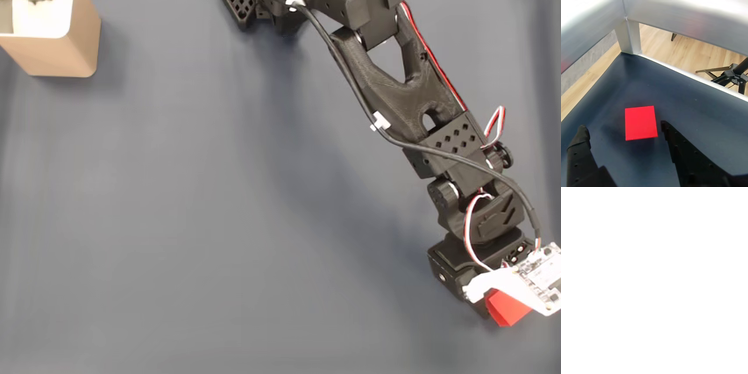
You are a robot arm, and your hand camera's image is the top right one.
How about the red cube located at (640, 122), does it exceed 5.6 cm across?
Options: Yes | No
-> No
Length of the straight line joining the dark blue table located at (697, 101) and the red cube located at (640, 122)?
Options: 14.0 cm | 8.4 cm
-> 8.4 cm
